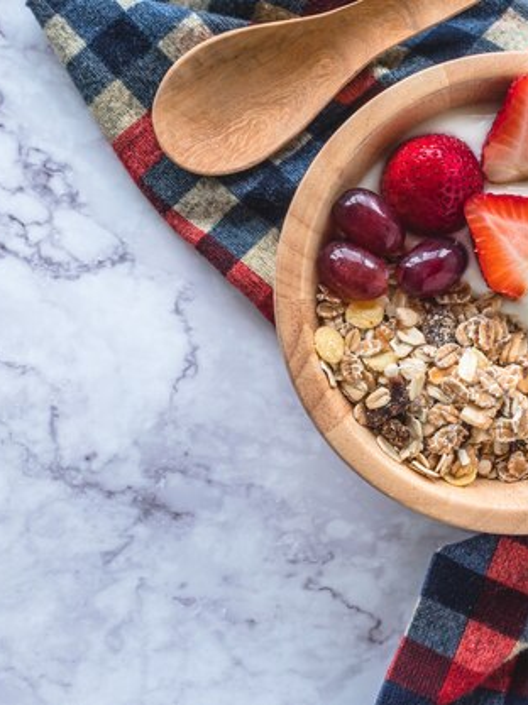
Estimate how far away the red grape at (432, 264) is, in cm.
59.7
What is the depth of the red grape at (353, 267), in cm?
59.6
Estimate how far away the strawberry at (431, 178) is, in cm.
59.9
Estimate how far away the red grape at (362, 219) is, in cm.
59.8
